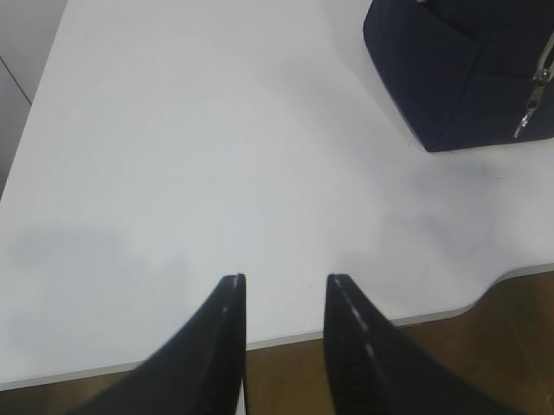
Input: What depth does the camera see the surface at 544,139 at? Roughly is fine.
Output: About 44 cm
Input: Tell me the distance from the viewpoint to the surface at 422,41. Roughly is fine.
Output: About 40 cm
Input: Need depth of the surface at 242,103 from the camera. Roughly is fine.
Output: About 51 cm
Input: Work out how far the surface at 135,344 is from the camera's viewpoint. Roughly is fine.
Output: About 34 cm
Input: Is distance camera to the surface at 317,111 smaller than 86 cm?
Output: Yes
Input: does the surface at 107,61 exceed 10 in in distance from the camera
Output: Yes
